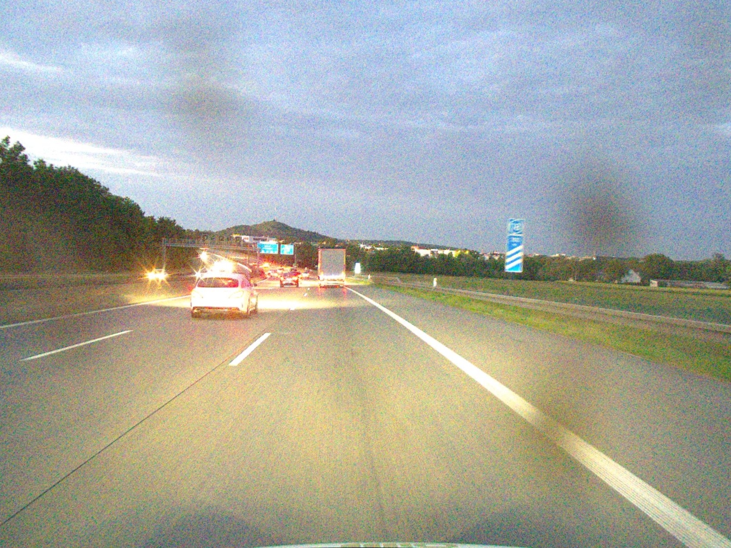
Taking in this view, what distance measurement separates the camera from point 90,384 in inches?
394

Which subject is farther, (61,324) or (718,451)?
(61,324)

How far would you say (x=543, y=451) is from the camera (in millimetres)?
6382

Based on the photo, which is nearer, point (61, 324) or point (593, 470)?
point (593, 470)

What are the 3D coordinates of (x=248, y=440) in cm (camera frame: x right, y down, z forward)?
(-107, 145, 675)

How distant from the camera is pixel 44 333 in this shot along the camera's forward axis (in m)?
18.3

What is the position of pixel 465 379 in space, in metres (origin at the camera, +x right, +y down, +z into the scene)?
(1.47, 1.48, 10.82)

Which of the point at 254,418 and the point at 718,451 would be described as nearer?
the point at 718,451

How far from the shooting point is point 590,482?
5.56m

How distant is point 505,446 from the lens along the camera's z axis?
261 inches

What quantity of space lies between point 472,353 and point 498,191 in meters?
18.2

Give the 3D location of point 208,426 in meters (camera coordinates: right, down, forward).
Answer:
(-1.57, 1.45, 7.33)

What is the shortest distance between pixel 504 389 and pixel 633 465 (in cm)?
386

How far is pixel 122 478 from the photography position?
5.39 m

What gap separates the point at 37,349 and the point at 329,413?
28.6 ft

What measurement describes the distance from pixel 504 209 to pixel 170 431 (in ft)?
85.7

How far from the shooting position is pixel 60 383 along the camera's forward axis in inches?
393

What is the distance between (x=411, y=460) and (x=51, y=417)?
13.0 ft

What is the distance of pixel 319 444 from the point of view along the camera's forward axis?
6.61 m

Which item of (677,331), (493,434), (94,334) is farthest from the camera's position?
(94,334)

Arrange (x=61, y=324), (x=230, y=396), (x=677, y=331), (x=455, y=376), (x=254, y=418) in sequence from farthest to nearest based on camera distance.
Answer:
(x=61, y=324), (x=677, y=331), (x=455, y=376), (x=230, y=396), (x=254, y=418)

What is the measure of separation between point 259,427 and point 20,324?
52.4ft

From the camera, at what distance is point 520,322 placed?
23536 millimetres
